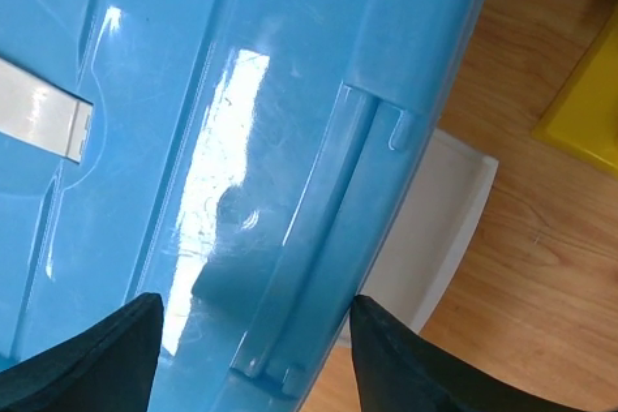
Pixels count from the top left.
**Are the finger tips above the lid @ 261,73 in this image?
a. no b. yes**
a. no

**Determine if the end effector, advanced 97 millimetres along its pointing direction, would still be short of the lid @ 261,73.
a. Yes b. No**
b. No

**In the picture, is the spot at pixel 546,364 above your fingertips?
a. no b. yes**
a. no

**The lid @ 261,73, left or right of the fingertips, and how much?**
Right: 2 millimetres

